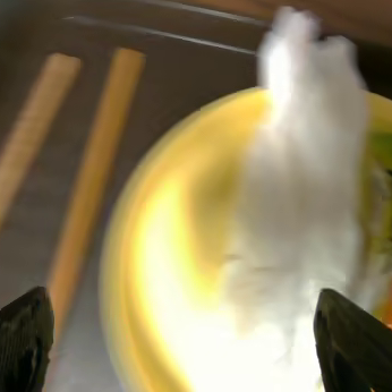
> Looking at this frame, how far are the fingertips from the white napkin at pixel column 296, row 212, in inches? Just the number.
4.0
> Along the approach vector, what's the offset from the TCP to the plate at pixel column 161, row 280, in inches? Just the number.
2.8
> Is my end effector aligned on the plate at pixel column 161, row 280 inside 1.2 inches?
No.
